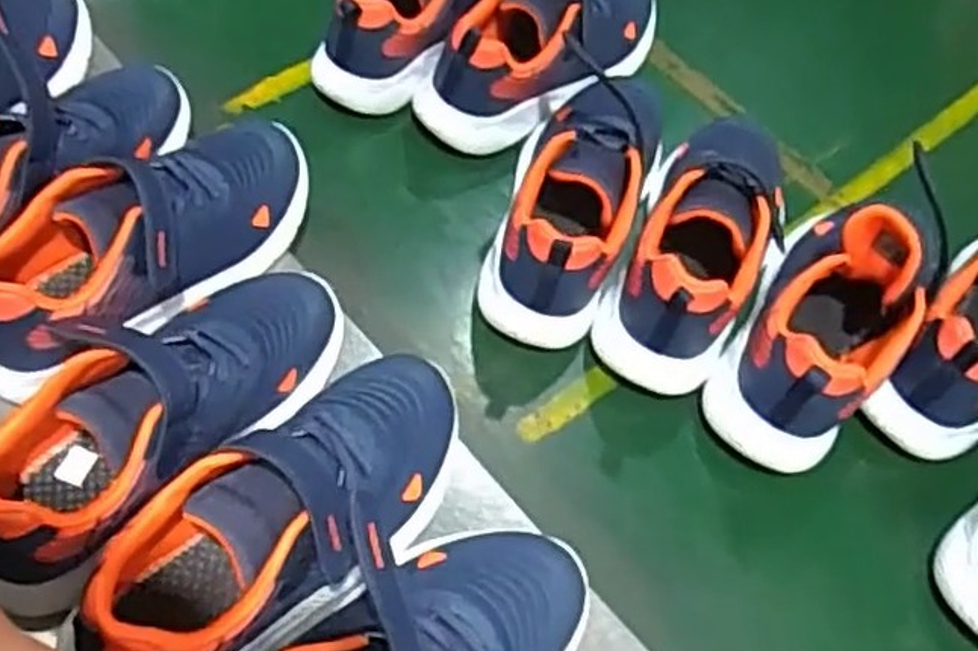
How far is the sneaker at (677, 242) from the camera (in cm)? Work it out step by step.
Opposite edges: (754, 124), (638, 387)
Physical size across the view ≈ 20.0 cm
Apparent size = √((754 − 638)² + (387 − 124)²) = 287 px
Focal length ≈ 960 px
Depth = focal length × physical size / apparent size = 960 × 20.0 / 287 = 66.9 cm
